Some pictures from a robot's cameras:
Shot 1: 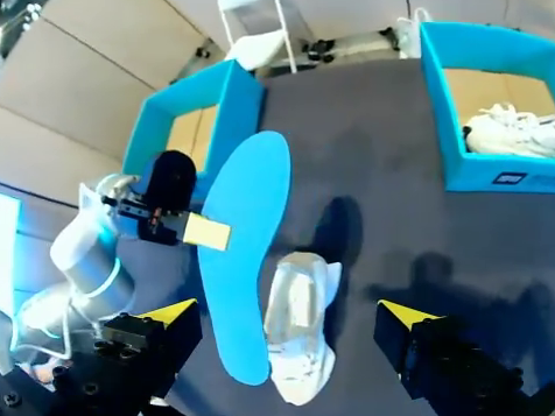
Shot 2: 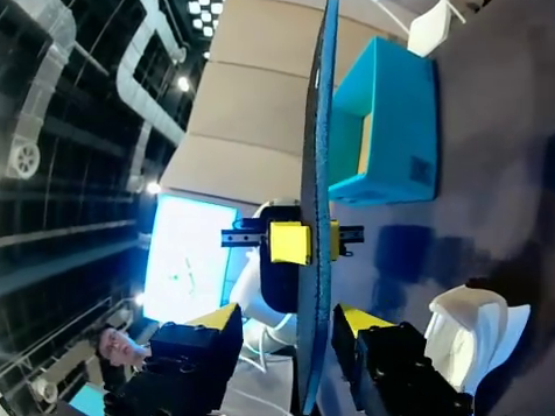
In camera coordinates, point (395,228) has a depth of 0.47 m.
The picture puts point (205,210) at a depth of 1.84 m.
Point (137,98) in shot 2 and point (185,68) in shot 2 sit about 1.68 m from each other.
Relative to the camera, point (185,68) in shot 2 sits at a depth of 5.31 m.
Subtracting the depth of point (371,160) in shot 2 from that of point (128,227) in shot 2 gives 4.97 m.
